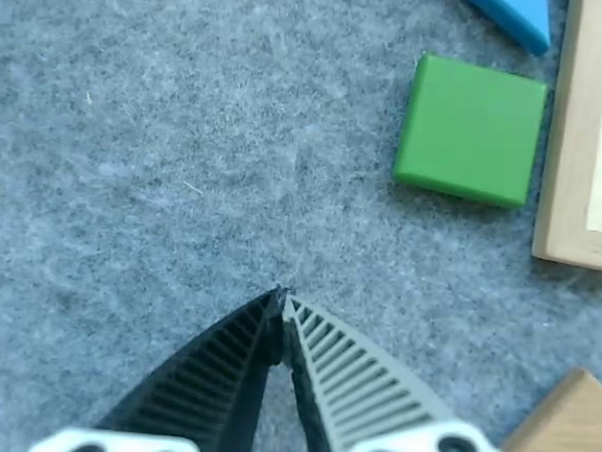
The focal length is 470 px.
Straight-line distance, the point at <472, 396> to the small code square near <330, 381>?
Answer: I can't find the small code square in this picture.
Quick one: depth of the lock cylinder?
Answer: I can't see the lock cylinder here.
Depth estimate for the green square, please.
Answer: about 12.6 cm
